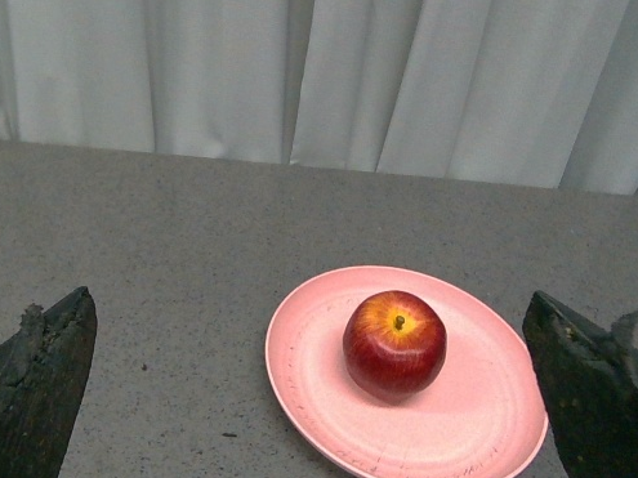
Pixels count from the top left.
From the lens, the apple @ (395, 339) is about 38.0cm away.
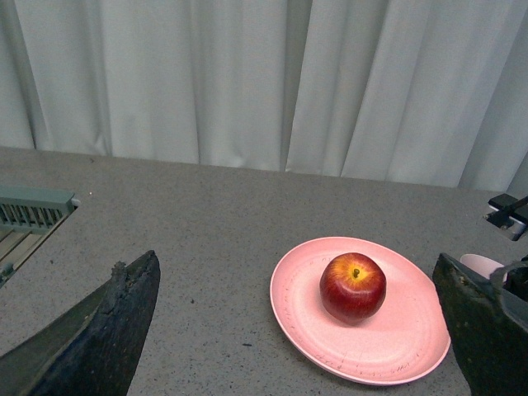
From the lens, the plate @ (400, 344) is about 39.1cm away.
